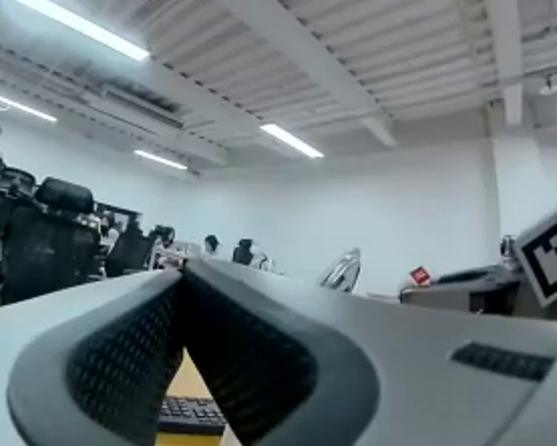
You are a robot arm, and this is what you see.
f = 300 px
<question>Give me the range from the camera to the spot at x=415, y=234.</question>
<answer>It's 404.6 centimeters away.</answer>
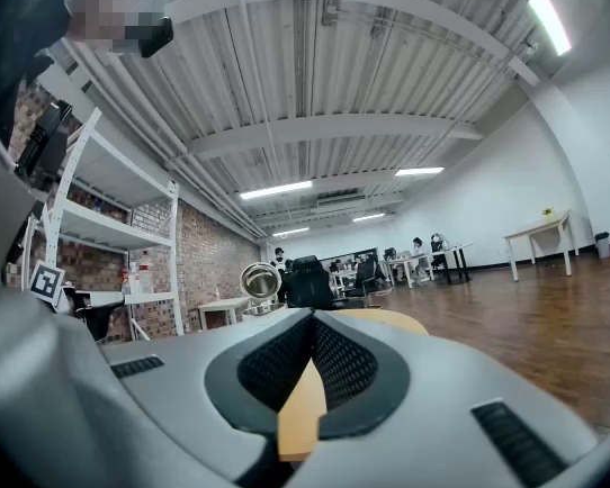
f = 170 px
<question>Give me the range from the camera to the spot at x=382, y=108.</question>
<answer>It's 179.9 centimeters away.</answer>
